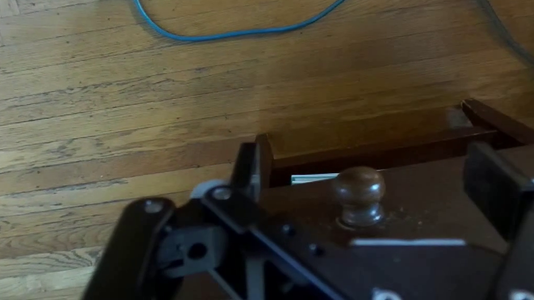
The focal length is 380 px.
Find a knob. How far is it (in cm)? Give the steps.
Position in the image: (359, 181)
Opposite edges: (354, 167), (368, 225)
Span in pixels = sqrt((368 - 354)^2 + (225 - 167)^2) = 60 px
True span ≈ 3.0 cm
Depth = focal length * true span / span in pixels = 380 * 3.0 / 60 = 19.0 cm
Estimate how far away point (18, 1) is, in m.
0.731
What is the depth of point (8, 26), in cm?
74.5
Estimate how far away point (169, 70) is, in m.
0.767
